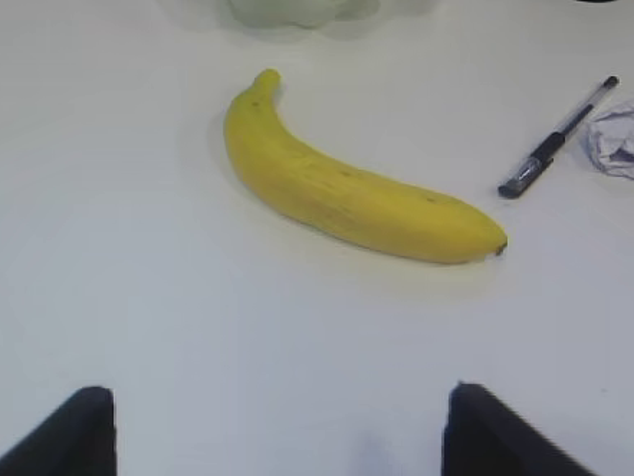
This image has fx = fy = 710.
- 3D distance between pixel column 193, row 268 and pixel column 411, row 127: 0.185 m
- shallower of pixel column 52, row 242 and pixel column 526, row 22: pixel column 52, row 242
- pixel column 526, row 22 ↔ pixel column 559, row 278 distance: 0.244 m
- pixel column 52, row 242 / pixel column 273, row 144 distance: 0.141 m
- pixel column 193, row 268 distance from lens: 0.403 m
- pixel column 559, row 278 depth (from camera): 0.423 m
- sensor-to-pixel column 551, row 412 distance: 0.370 m
